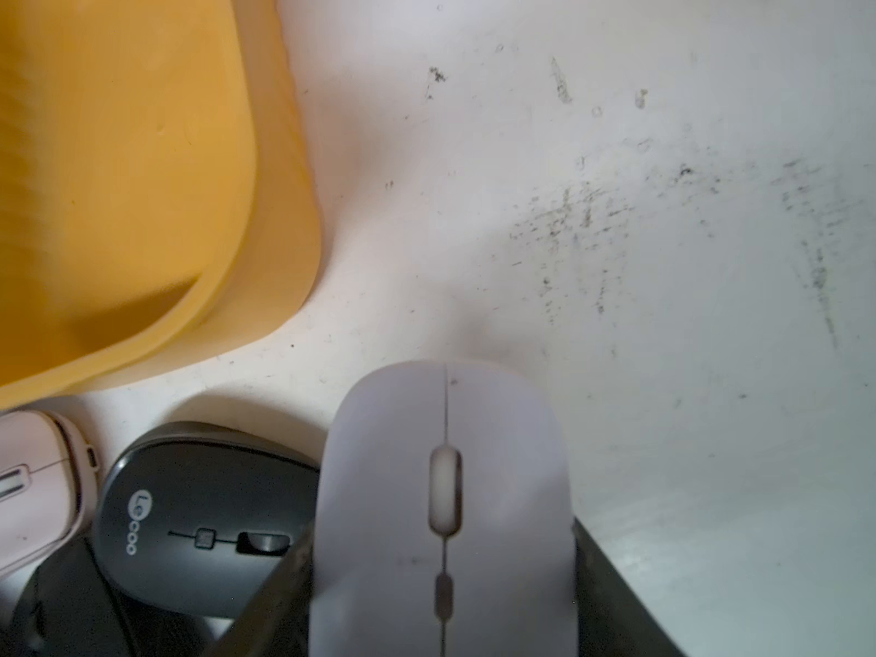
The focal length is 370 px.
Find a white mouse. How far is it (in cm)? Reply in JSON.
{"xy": [444, 541], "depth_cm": 7.3}
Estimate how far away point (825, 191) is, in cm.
13.7
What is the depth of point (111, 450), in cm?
16.8
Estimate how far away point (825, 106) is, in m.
0.140
